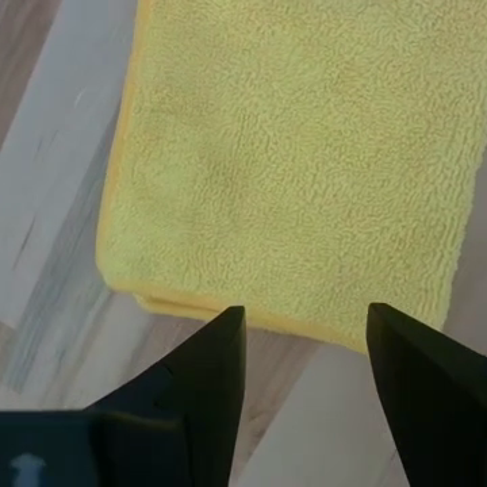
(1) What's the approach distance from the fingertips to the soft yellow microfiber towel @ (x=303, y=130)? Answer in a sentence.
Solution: The fingertips would come level with the soft yellow microfiber towel after a forward move of 9.3 cm.
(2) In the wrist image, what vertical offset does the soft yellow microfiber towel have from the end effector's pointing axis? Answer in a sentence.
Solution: In the wrist view, the vertical jog that puts the tool tip in line with the soft yellow microfiber towel is 3.9 cm up.
